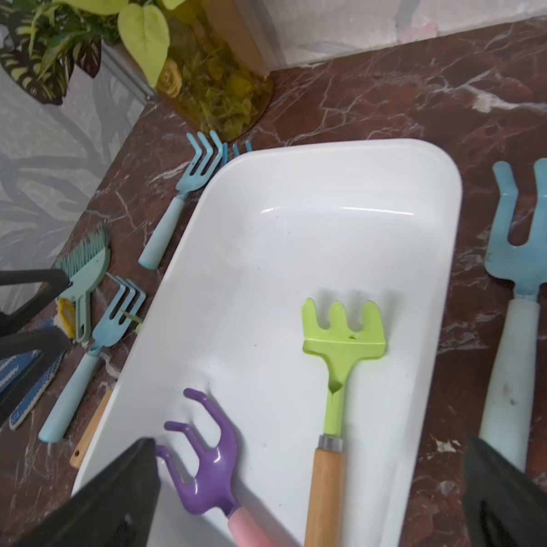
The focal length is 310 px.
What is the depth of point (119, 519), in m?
0.077
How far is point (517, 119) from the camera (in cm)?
27.9
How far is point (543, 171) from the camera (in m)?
0.231
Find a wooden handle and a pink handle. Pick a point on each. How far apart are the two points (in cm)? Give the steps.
Wooden handle: pixel (327, 483), depth ~ 21.5 cm
Pink handle: pixel (241, 517), depth ~ 23.4 cm
Offset across the image ~ 7.3 cm
Depth offset = 23.4 - 21.5 = 1.9 cm
Total distance = sqrt(offset across the image**2 + depth offset**2) = sqrt(7.3**2 + 1.9**2) = 7.5 cm
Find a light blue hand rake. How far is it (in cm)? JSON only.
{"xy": [536, 263], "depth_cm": 22.2}
